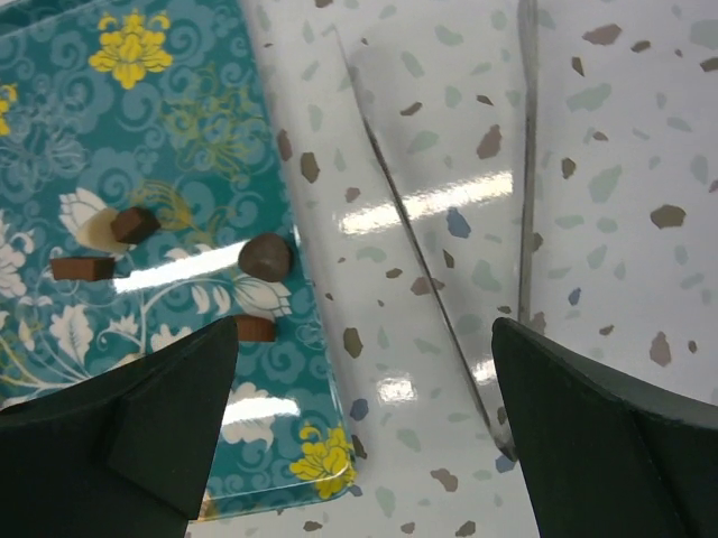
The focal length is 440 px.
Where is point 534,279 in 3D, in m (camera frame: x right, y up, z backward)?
(0.104, -0.002, -0.275)

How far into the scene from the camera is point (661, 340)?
0.871 feet

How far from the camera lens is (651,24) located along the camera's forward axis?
0.842 ft

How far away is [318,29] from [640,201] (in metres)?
0.229

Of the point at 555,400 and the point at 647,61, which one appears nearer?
the point at 555,400

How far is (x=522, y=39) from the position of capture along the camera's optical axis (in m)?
0.268

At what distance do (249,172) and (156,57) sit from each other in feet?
0.341

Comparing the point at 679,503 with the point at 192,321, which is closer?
the point at 679,503

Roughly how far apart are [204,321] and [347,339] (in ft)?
0.328

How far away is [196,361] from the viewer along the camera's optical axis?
0.114 metres

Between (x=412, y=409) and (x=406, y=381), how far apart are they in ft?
0.063

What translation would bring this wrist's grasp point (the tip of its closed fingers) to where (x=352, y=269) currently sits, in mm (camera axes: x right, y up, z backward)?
(-9, 22, -142)

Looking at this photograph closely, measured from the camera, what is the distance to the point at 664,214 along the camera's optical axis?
0.261 metres

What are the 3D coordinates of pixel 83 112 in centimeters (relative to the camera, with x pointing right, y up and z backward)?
(-20.2, 11.6, -30.9)

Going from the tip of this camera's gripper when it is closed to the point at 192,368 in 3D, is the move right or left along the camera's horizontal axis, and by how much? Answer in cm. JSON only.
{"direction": "left", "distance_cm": 4.3}

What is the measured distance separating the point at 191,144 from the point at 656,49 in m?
0.296

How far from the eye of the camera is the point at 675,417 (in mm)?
65

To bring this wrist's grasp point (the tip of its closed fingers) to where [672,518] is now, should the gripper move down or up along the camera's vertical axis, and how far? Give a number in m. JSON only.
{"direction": "down", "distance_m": 0.019}

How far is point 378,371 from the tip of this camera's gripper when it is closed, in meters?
0.151

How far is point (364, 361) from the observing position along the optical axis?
29.4 cm

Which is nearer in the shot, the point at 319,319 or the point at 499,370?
the point at 499,370

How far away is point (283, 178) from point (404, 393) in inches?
6.33

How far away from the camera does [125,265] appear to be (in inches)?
12.23

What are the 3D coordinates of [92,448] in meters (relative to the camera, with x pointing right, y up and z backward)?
(-0.045, -0.028, -0.071)

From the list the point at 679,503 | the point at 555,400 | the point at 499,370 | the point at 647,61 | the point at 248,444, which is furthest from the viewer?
the point at 248,444

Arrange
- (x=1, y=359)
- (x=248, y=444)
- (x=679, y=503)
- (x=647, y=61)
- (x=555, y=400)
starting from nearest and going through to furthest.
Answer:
(x=679, y=503)
(x=555, y=400)
(x=647, y=61)
(x=248, y=444)
(x=1, y=359)

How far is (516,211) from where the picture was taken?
0.274m
